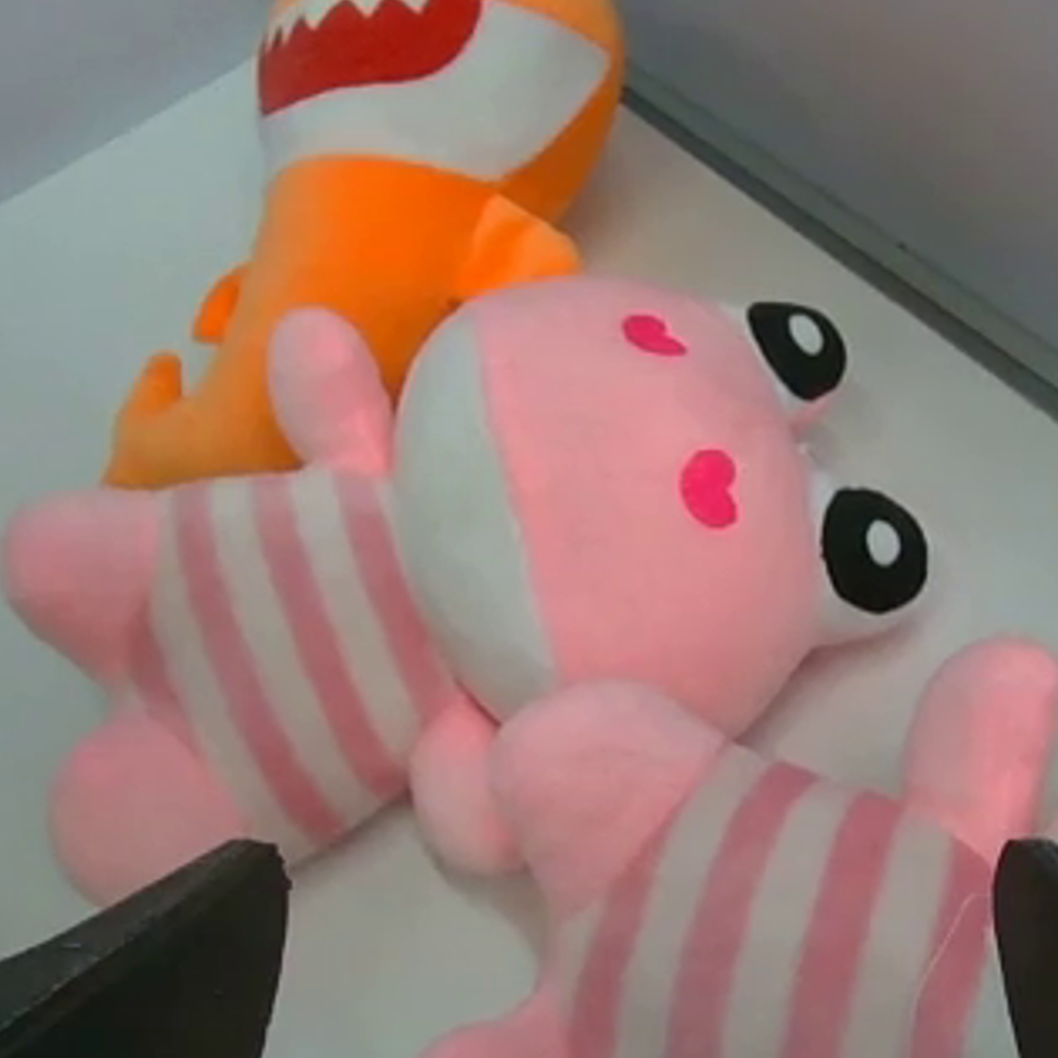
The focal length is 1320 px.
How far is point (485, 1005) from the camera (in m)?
0.293
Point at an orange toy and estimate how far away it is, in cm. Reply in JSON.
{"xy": [445, 58], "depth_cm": 35.4}
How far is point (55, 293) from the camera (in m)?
0.483
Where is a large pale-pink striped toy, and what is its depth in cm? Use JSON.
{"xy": [586, 495], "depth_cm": 26.7}
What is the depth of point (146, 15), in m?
0.542
